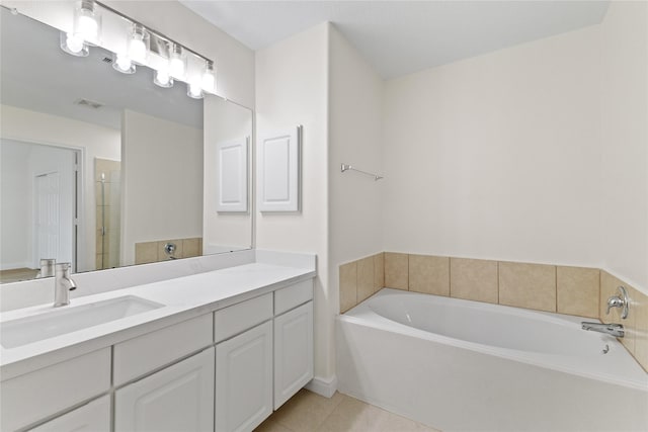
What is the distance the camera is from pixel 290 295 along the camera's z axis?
169cm

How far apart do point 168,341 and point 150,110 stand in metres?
1.27

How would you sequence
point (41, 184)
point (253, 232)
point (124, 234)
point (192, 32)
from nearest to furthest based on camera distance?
point (41, 184)
point (124, 234)
point (192, 32)
point (253, 232)

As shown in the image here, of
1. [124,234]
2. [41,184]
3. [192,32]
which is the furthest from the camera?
[192,32]

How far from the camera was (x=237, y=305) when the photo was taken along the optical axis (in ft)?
4.46

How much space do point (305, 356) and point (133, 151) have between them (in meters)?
1.55

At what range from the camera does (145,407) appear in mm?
1007

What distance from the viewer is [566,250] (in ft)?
6.44

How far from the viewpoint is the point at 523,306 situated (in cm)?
208

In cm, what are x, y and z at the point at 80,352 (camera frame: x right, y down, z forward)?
(-73, 41, 85)

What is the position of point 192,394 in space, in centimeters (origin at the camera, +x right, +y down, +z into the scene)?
(-53, 72, 116)

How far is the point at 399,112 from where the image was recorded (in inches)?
101

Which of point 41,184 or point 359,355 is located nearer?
point 41,184

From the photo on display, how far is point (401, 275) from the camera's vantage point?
8.41 feet

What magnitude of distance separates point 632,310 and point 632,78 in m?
1.16

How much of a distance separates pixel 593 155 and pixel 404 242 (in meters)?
1.41

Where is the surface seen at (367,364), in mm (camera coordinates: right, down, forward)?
(272, 942, 1812)

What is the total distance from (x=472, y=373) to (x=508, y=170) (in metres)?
1.45

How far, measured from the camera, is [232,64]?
2.01 m

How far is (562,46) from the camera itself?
77.0 inches

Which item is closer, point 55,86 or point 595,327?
point 55,86

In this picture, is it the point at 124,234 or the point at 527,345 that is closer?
the point at 124,234

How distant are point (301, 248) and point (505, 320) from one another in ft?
5.07
